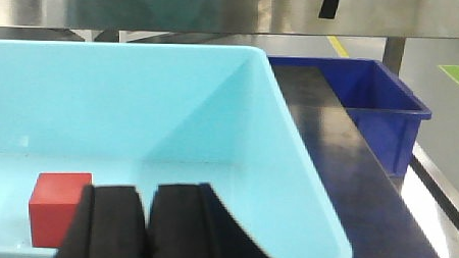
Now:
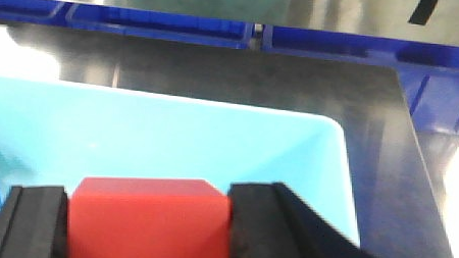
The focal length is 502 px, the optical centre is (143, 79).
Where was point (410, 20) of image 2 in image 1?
[320, 15]
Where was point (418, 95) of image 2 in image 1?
hidden
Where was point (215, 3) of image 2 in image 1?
[147, 15]
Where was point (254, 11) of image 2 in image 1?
[182, 19]
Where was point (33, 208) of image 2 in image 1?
on the gripper
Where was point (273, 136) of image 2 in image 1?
[204, 73]
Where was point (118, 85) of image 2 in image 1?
hidden
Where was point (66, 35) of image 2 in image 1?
hidden
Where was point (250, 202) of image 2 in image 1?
on the gripper
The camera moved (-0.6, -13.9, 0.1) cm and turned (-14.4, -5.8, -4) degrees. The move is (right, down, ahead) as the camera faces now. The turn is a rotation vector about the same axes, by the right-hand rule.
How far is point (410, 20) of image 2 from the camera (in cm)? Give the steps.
Same point in image 1: (320, 15)
Lens distortion: small
With the camera's turn undone = (320, 15) rotated by (14.4, 5.8, 4) degrees = (403, -110)
Parallax in y = -110 - 20 = -130 px
Pixels from centre = -110 - 79 = -189 px
Depth = (focal length × move down - pixels from centre × move ahead) / parallax = (502 × (-13.9) - (-189) × 0.1) / (-130) = (-6977.8 - (-18.9)) / (-130) = -6958.9 / (-130) = 53.5 cm
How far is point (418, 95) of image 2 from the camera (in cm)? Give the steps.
Same point in image 1: hidden, so can't triangulate
Depth ≈ 105.1 cm
